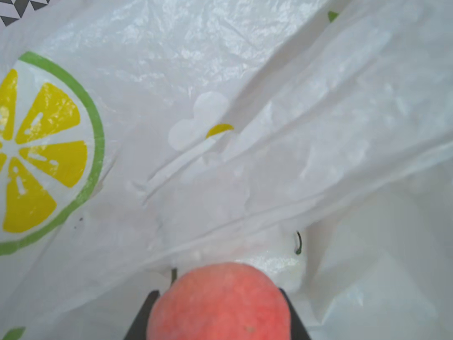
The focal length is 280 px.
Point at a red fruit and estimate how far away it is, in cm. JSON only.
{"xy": [220, 321], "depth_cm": 6.3}
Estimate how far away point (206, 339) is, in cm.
6.2
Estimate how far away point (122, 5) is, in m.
0.114
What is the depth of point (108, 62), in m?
0.121
